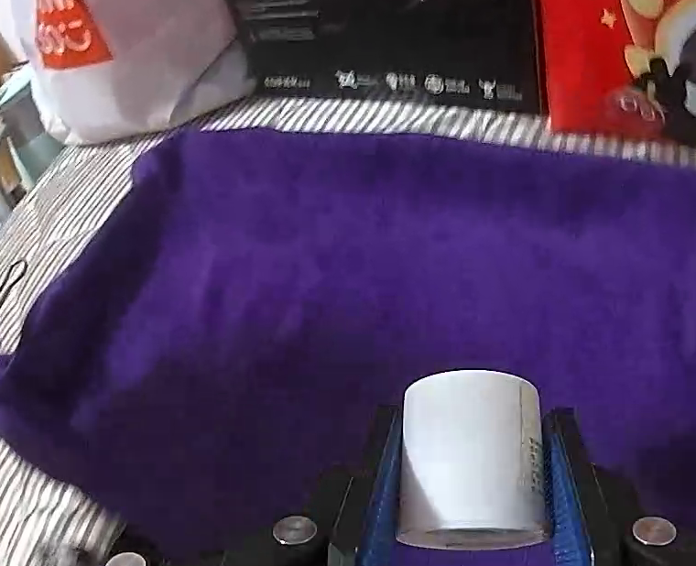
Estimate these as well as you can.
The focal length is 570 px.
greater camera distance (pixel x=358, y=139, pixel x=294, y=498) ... Pixel x=358, y=139.
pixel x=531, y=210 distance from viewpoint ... 23.9 cm.
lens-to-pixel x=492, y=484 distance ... 9.1 cm.
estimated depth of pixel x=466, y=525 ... 8.8 cm.
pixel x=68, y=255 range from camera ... 36.9 cm.
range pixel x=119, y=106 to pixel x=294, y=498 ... 31.2 cm.
